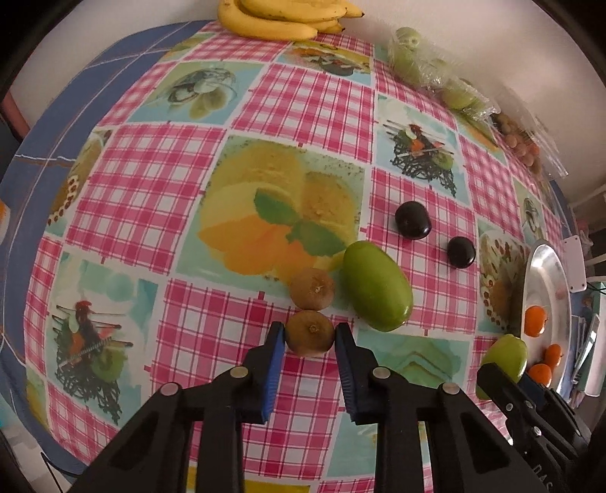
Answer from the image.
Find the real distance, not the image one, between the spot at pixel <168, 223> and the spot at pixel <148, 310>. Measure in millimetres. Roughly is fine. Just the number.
59

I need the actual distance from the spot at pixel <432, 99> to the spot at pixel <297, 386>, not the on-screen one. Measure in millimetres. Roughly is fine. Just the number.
368

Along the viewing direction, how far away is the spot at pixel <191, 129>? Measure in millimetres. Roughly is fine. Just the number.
151

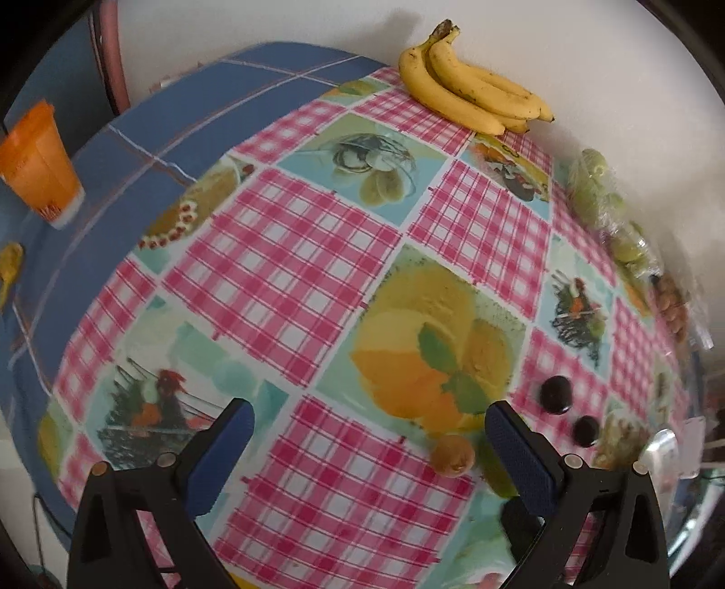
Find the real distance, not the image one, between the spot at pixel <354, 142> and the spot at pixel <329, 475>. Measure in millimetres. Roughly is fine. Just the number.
257

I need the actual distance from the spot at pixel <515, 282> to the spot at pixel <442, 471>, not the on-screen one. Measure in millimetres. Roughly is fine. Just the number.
152

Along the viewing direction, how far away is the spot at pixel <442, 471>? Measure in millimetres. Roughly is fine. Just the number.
129

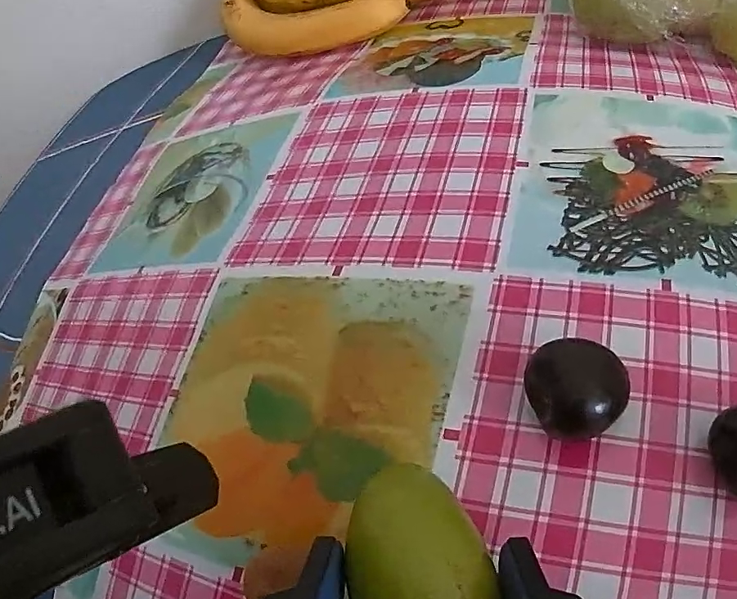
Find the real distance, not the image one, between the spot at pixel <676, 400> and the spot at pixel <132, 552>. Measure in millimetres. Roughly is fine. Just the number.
196

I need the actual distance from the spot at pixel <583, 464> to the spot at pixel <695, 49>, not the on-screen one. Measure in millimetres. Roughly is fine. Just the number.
260

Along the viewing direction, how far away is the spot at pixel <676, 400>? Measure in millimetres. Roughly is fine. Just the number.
127

